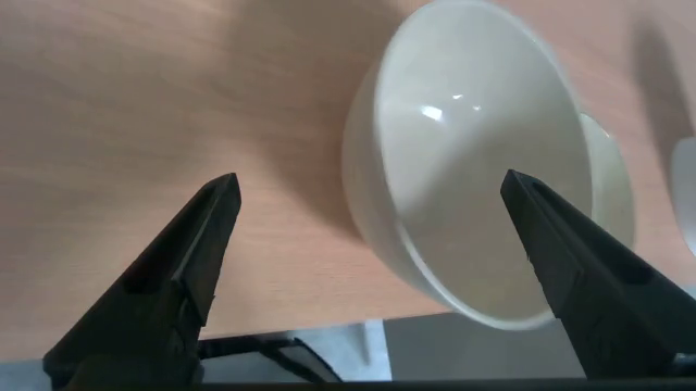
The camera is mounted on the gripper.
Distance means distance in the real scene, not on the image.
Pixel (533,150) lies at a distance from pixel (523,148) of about 5 mm.
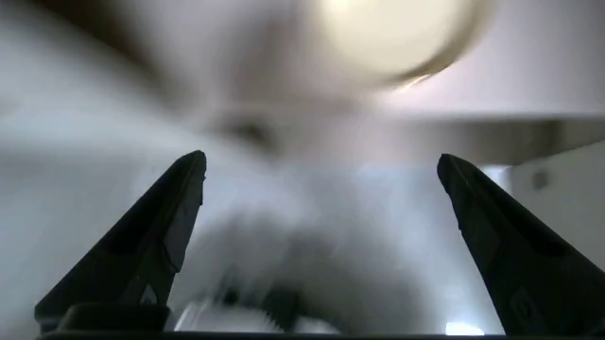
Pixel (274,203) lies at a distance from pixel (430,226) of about 336 mm.
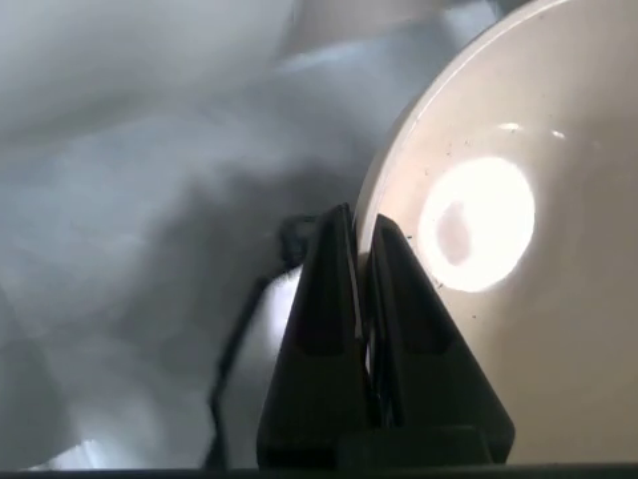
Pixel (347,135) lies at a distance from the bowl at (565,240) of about 574 mm.
